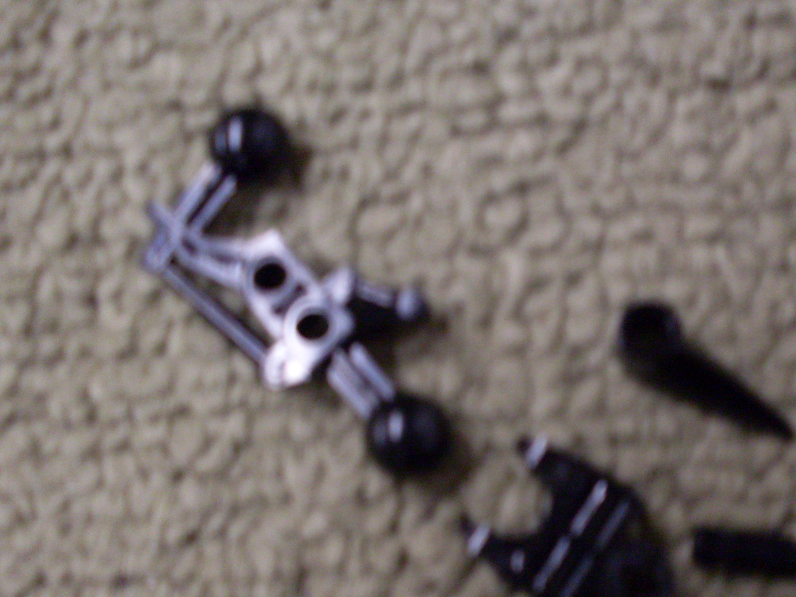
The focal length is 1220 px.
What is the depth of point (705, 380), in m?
0.14
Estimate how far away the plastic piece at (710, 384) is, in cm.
14.6
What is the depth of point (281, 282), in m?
0.14
